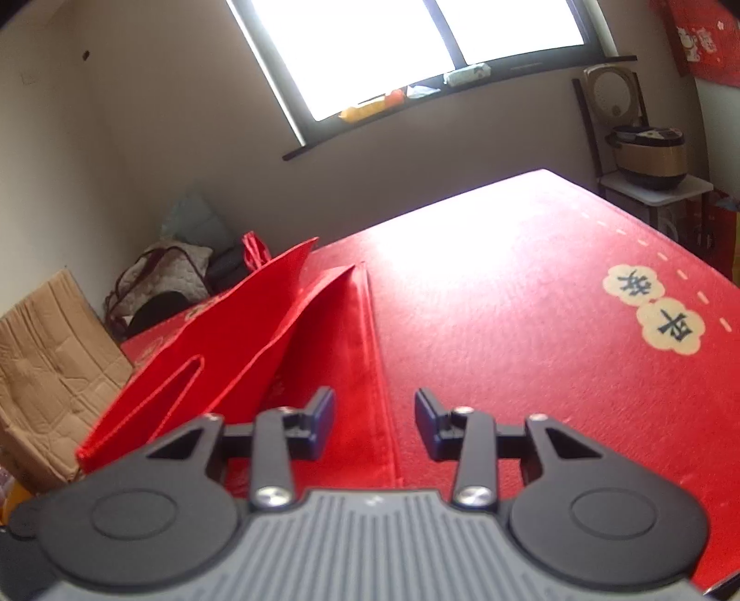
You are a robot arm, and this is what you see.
Out of the surface at 328,80 and the surface at 108,359, the one further from the camera is the surface at 328,80.
The distance from the camera to the surface at 411,343 comes out to 27.7 cm.
From the viewpoint of this photo, the surface at 538,156 is 109.8 cm away.
A string stretched from the surface at 525,203 to the surface at 515,360 would measure 28.5 cm.
Measured point to point, the surface at 273,137 and the surface at 108,359 are 100.3 cm apart.
In the depth comparison of the surface at 525,203 and the surface at 515,360, the closer one is the surface at 515,360.
